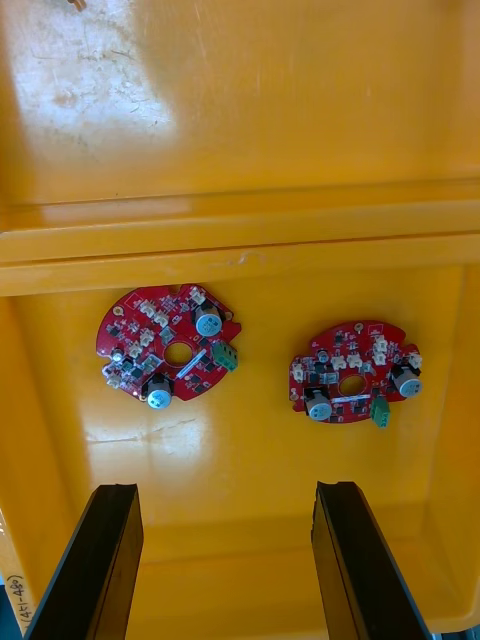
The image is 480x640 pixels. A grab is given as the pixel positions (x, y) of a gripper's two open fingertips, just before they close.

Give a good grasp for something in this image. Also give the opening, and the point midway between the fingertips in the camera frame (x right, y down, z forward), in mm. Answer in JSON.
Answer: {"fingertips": [[321, 425], [322, 314]], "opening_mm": 90, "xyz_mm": [65, 44, 279]}

